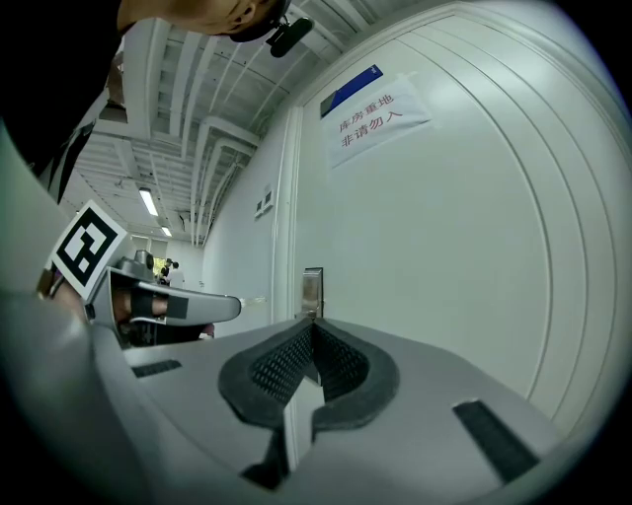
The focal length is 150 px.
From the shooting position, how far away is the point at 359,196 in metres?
0.33

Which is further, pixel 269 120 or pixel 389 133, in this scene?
pixel 269 120

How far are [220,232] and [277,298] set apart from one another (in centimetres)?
188.8

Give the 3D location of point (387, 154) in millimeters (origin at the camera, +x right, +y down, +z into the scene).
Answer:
(159, -210, 284)

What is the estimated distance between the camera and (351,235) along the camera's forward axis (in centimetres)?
33.4

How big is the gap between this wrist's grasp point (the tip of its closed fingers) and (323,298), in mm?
274

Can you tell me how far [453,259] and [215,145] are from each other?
5.701 feet

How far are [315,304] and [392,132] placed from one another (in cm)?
46.1

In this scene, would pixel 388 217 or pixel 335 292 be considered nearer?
pixel 388 217

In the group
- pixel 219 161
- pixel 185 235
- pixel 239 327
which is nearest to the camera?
pixel 239 327

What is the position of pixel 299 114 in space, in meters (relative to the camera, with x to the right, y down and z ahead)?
(-0.091, -0.720, 0.645)

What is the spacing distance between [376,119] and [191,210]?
330.1cm

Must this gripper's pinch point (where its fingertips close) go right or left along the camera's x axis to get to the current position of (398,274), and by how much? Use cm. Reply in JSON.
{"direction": "right", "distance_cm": 15.4}

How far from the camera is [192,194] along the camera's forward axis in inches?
72.21

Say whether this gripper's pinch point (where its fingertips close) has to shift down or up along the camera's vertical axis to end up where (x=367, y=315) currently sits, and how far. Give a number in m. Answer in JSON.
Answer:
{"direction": "down", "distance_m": 0.081}

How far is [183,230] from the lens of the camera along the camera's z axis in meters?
3.56

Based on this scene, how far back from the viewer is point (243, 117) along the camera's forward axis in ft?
3.46

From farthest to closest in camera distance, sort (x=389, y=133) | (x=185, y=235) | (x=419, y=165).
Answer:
(x=185, y=235) → (x=389, y=133) → (x=419, y=165)

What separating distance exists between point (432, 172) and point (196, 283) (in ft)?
19.02

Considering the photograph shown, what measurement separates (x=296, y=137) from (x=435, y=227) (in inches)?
27.28

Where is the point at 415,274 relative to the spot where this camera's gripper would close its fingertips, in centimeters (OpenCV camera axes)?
(17.4, -0.8, 11.9)

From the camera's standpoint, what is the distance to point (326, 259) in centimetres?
38.0

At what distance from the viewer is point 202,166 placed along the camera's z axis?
1.41 metres

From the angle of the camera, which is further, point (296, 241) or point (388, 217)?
point (296, 241)

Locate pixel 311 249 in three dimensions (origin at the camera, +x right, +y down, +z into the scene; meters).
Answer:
(-0.015, 0.002, 0.429)

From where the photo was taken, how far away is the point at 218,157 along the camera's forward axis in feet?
4.00

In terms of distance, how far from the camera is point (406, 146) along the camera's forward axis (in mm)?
252
